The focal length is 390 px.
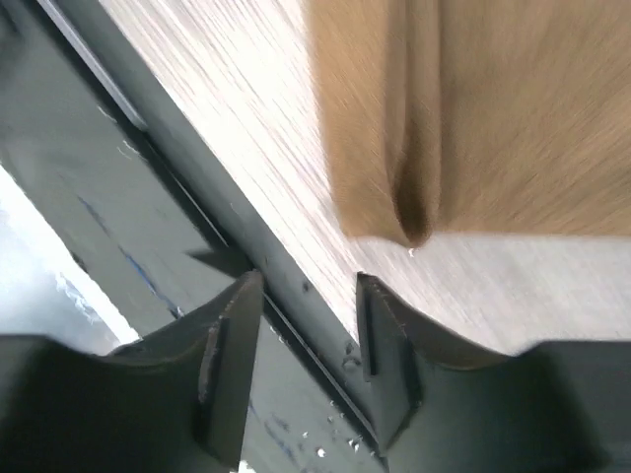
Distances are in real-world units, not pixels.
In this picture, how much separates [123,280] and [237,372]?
0.198m

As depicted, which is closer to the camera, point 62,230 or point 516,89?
point 516,89

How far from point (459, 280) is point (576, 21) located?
112 mm

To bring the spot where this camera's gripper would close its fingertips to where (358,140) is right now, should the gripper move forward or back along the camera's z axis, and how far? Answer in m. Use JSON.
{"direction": "forward", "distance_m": 0.020}

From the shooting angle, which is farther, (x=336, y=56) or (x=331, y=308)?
(x=331, y=308)

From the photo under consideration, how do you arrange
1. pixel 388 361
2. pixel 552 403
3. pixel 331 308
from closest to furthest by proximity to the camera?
pixel 552 403, pixel 388 361, pixel 331 308

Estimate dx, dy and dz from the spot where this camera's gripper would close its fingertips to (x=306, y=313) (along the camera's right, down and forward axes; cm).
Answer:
(-0.4, 2.9, 8.2)

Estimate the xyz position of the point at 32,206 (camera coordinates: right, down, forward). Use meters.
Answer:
(-0.201, -0.021, 0.269)

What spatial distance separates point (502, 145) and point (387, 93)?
0.165 ft

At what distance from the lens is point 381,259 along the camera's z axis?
0.646ft

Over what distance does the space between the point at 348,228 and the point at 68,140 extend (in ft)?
0.605

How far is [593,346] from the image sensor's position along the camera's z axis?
3.4 centimetres

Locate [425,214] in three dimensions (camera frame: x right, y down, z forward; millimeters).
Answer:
(47, -9, 168)

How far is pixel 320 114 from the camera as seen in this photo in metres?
0.177

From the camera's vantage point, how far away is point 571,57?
0.137 metres

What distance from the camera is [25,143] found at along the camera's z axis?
9.78 inches

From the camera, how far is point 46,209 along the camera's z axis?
0.868 feet

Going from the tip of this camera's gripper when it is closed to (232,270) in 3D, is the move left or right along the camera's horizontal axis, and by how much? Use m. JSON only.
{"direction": "left", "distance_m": 0.048}

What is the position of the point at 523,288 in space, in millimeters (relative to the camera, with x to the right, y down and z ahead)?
(95, 24, 177)

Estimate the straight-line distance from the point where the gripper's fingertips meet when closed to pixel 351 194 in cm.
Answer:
5.2

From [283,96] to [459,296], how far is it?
0.129m

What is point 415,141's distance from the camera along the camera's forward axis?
16.5 centimetres

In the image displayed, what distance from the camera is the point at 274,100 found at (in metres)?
0.184

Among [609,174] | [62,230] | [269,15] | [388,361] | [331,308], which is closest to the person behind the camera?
[388,361]

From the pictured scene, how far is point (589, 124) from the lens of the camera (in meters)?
0.140

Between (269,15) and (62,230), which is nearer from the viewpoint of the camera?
(269,15)
